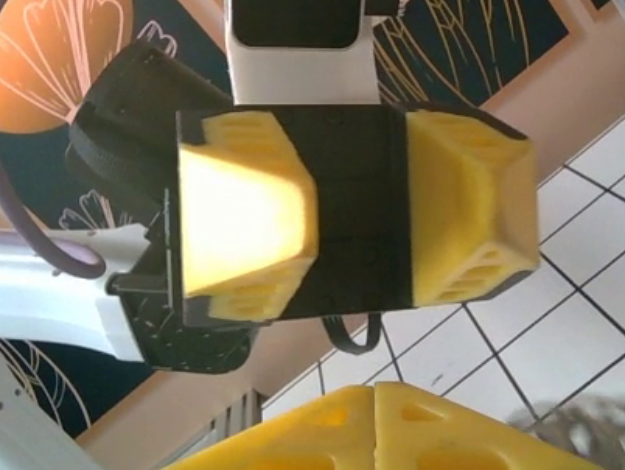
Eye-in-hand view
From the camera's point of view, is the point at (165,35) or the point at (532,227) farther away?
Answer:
point at (165,35)
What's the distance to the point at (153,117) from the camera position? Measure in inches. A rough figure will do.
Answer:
10
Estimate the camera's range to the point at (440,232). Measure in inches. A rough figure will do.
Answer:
6
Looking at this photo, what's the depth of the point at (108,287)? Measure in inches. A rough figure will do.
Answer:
12
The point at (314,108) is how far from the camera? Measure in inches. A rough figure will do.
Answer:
8
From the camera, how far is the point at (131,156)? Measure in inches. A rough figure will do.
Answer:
10
